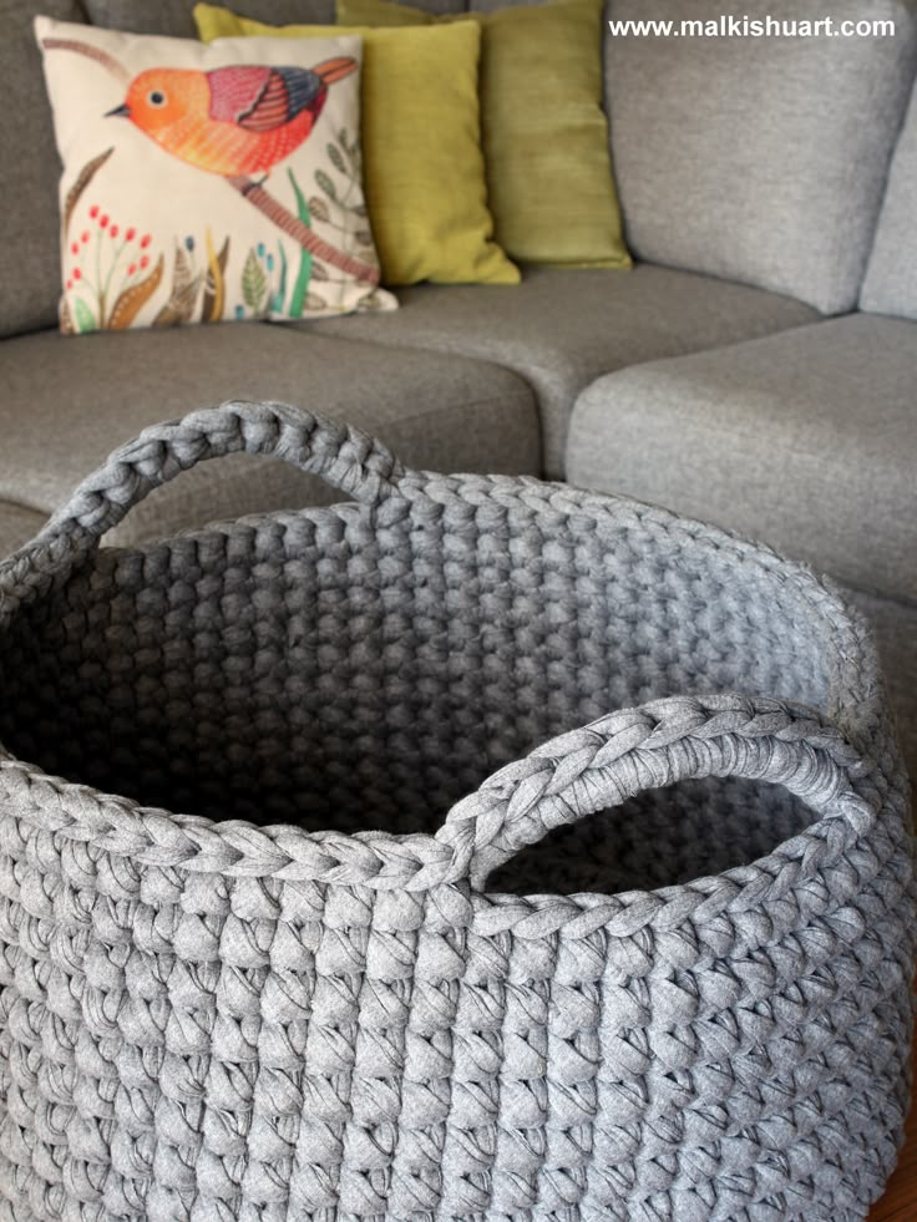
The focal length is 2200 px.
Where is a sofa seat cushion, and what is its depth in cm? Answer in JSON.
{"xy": [574, 325], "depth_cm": 308.9}
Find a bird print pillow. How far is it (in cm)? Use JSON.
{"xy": [207, 179], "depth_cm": 295.1}
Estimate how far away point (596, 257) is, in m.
3.47
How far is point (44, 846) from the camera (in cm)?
170.1
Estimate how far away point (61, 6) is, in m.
3.04
